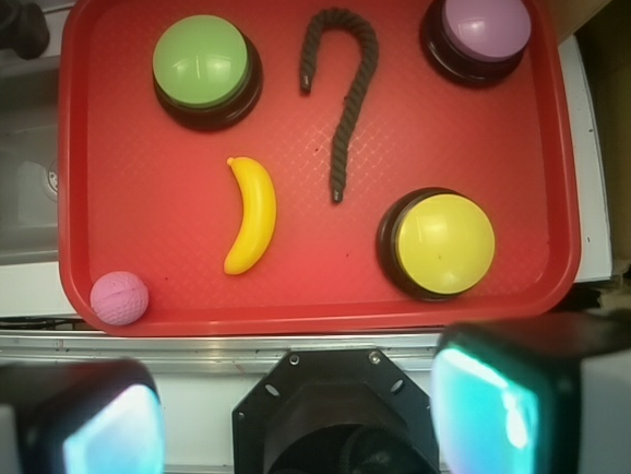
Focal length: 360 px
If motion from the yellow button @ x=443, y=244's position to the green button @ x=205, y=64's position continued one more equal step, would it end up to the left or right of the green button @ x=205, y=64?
left
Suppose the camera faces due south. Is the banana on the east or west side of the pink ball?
west
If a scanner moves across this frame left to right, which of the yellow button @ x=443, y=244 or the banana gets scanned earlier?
the banana
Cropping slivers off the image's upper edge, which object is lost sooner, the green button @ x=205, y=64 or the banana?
the green button
